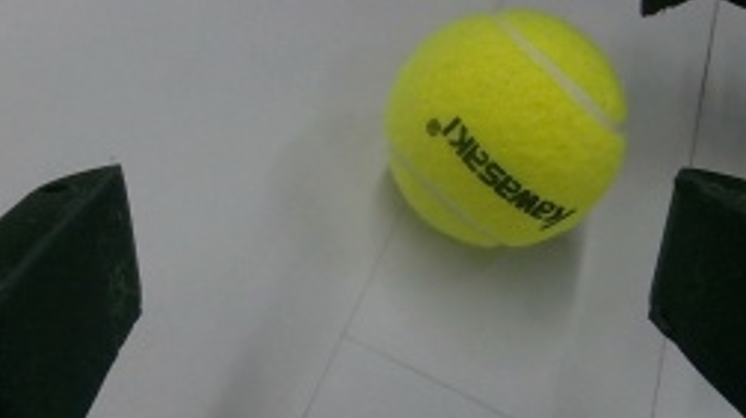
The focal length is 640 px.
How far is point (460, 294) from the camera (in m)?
0.195
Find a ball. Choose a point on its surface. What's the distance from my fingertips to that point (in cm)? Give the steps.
Where the fingertips would meet: pixel (382, 230), depth ≈ 10.8 cm
Ball: pixel (504, 125), depth ≈ 15.5 cm
Forward = object depth - fingertip depth = 15.5 - 10.8 = 4.7 cm
Right of the fingertips ≈ 3.2 cm
Down from the fingertips ≈ -2.7 cm
Straight-line distance = √(forward² + right² + down²) = √(4.7² + 3.2² + (-2.7)²) = 6.3 cm
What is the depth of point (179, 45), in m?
0.220
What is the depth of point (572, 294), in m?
0.204
